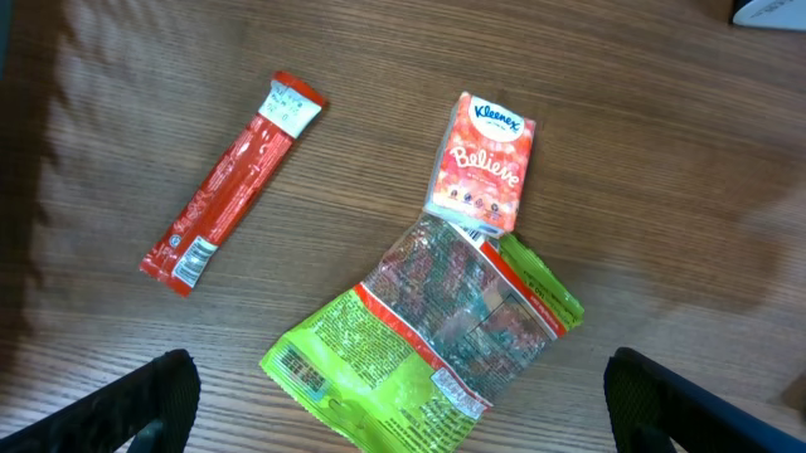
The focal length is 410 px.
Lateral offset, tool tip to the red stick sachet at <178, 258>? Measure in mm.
left by 139 millimetres

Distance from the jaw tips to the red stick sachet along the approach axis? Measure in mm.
146 millimetres

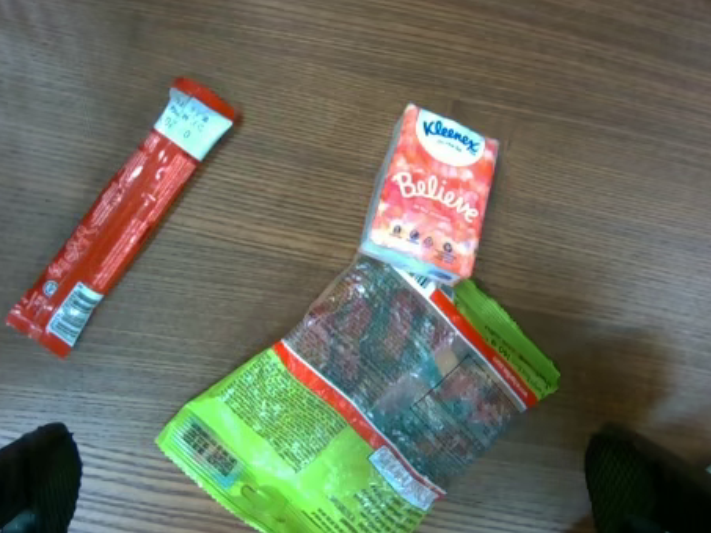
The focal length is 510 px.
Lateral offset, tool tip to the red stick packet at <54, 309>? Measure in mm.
left by 139 millimetres

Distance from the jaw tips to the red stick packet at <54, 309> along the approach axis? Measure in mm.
145 millimetres

